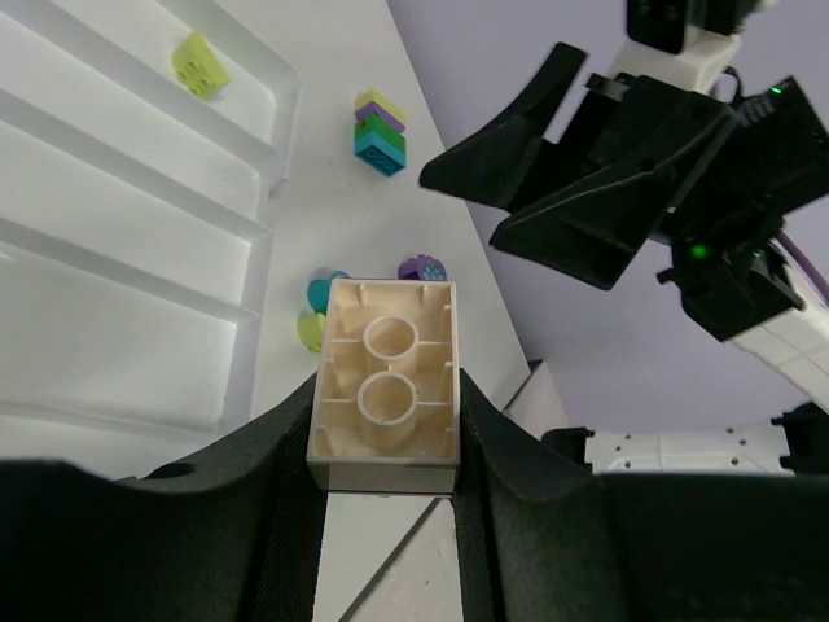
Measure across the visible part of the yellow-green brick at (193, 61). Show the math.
Actual size ≈ 5.1 cm
Edges: (178, 46), (221, 89)
Size in the image = √((221 − 178)² + (89 − 46)²) = 61 px
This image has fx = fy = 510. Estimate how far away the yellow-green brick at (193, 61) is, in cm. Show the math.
Depth = focal length × actual size / size in the image = 510 × 5.1 / 61 = 42.6 cm
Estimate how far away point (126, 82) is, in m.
0.394
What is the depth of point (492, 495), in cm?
7.2
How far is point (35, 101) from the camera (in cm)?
34.3
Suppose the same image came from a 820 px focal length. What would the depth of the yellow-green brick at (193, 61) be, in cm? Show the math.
Depth = focal length × actual size / size in the image = 820 × 5.1 / 61 = 68.6 cm
